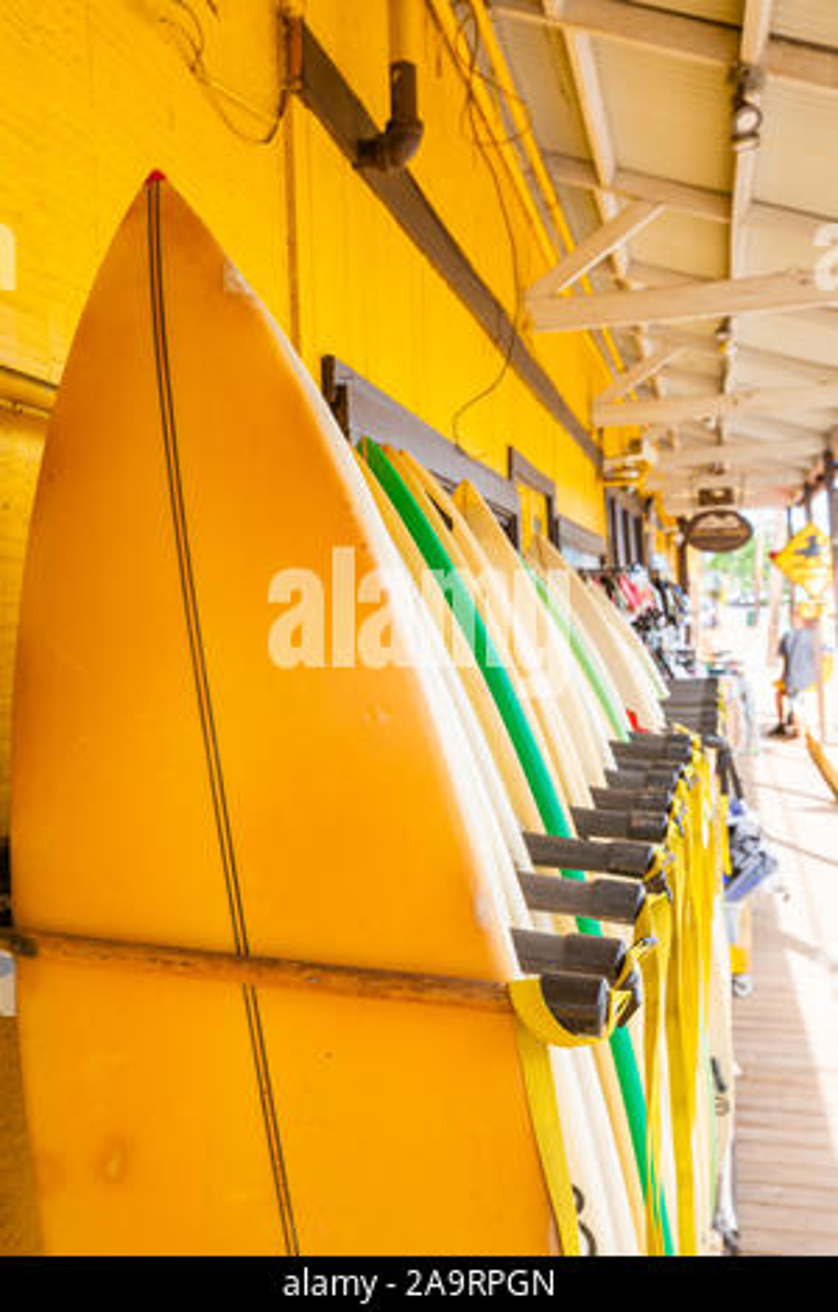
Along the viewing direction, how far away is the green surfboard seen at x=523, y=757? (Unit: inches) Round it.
58 in
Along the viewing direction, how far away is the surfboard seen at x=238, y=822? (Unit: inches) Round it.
47 in
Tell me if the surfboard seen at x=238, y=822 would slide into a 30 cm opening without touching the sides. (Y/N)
N
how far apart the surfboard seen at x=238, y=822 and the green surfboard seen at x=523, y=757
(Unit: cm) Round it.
43 cm
